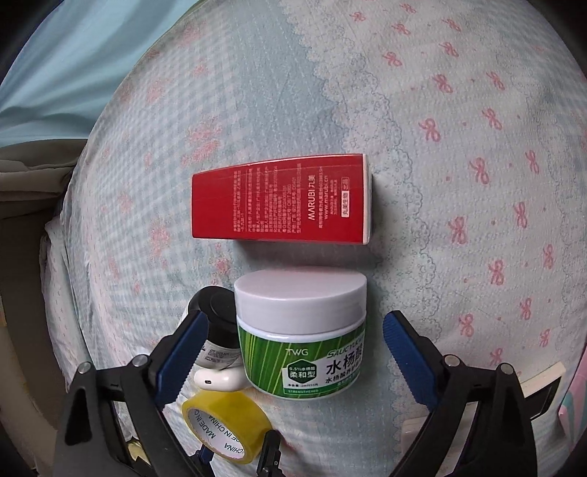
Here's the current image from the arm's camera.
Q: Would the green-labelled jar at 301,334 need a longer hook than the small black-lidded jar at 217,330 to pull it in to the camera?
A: No.
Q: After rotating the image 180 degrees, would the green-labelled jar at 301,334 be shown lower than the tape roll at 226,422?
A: Yes.
